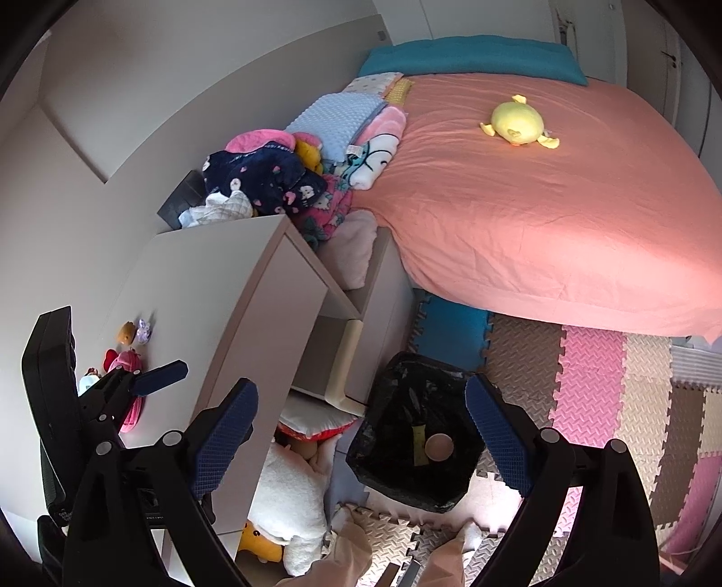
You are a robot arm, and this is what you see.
In terms of distance to the camera, between point x=181, y=333 and point x=151, y=146 the larger belongs to point x=151, y=146.
The segment joining point x=517, y=212 and point x=519, y=188 has a length of 0.09m.
Along the camera's viewing axis, point x=400, y=125 is 0.83m out.
The distance from the camera to point x=517, y=212 comes out to 0.58m.
The direct distance between point x=181, y=333 and point x=476, y=220 works out to 0.66m.
